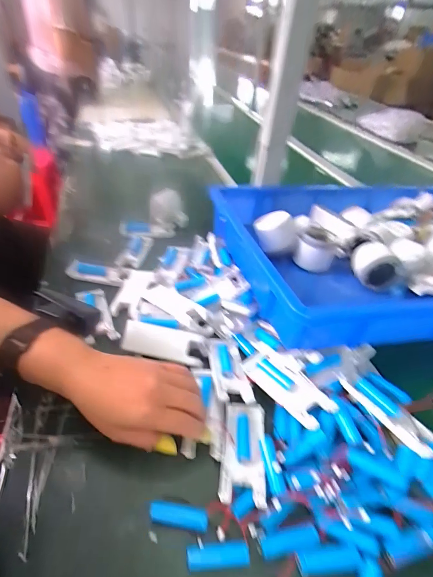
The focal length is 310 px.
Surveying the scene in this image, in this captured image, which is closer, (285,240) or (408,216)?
(285,240)

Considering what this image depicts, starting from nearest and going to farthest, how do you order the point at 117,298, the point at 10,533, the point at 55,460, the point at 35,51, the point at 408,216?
the point at 10,533 → the point at 55,460 → the point at 117,298 → the point at 408,216 → the point at 35,51

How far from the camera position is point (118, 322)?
0.441 metres

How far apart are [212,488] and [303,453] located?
94mm

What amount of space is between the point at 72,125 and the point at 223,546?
1.675 metres

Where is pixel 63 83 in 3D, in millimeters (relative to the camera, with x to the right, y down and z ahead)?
(-781, -1022, 1633)

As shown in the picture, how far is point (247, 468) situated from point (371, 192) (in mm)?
597

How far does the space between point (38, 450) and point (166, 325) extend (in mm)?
195

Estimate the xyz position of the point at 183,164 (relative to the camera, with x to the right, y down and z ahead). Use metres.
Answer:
(-0.108, -0.382, 1.018)

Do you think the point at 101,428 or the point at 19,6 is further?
the point at 19,6

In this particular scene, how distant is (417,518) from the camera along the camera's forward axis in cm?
26.2

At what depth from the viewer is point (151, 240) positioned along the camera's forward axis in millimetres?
593

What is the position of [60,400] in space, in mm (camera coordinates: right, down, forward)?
(-180, 130, 332)

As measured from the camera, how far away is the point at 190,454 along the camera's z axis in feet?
0.965

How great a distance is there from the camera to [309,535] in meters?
0.252

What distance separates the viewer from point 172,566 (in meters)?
0.239

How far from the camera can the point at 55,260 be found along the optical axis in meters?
0.514

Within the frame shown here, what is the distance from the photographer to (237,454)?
292 mm

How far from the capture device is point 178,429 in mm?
279

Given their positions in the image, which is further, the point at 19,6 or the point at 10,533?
the point at 19,6

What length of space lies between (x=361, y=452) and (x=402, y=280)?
0.940 ft

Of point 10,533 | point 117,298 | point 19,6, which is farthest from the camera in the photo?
point 19,6

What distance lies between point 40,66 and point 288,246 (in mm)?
1537
